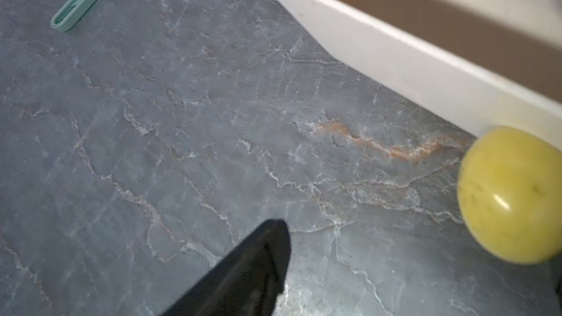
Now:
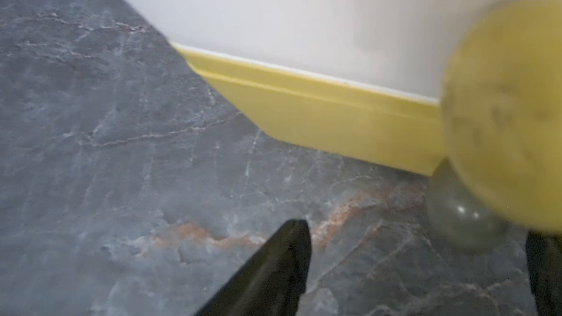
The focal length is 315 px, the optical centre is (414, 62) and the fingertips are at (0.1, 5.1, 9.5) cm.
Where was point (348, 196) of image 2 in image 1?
[437, 135]
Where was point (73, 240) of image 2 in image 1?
[279, 113]
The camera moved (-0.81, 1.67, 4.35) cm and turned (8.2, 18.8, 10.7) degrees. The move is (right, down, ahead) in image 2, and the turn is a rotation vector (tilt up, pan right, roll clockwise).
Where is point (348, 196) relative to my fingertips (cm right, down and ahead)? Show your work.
Match in image 1: (437, 135)
Lens distortion: small
Corrected for the turn = (437, 135) rotated by (-8.2, -18.8, -10.7) degrees = (350, 191)
Shift in y = 191 - 196 = -5 px, too small to triangulate
Depth ≈ 13.8 cm
Right of the camera ≈ -2.9 cm
Down from the camera ≈ 5.5 cm
Offset = (right, down, depth) - fingertips = (-2.9, 5.5, 13.8) - (0.1, 5.1, 9.5) = (-3.0, 0.4, 4.3) cm
Between the fingers? no
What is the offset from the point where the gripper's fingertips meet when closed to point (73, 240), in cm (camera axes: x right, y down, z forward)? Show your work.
Match in image 1: (279, 113)
Lens distortion: small
Corrected for the turn = (279, 113) rotated by (-8.2, -18.8, -10.7) degrees = (142, 222)
Shift in x = 142 - 73 = 69 px
Pixels from centre = 142 - 414 = -272 px
Depth = (focal length × move right - pixels from centre × move ahead) / shift = (315 × (-0.81) - (-272) × 4.35) / 69 = (-255.15 - (-1183.2)) / 69 = 928.05 / 69 = 13.4 cm
Right of the camera ≈ -14.6 cm
Down from the camera ≈ 7.1 cm
Offset = (right, down, depth) - fingertips = (-14.6, 7.1, 13.4) - (0.1, 5.1, 9.5) = (-14.7, 2.0, 3.9) cm
Between the fingers? no
